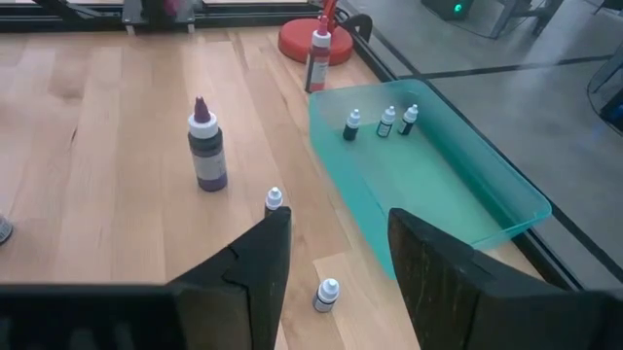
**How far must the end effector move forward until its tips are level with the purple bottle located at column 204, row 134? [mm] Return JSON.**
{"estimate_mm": 208}

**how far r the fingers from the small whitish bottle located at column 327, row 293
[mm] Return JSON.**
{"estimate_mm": 186}

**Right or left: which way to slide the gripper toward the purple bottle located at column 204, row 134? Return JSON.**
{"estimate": "left"}

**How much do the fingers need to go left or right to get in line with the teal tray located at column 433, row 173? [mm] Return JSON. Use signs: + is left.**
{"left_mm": -159}

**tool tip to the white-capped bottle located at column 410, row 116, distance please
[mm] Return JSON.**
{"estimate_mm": 388}

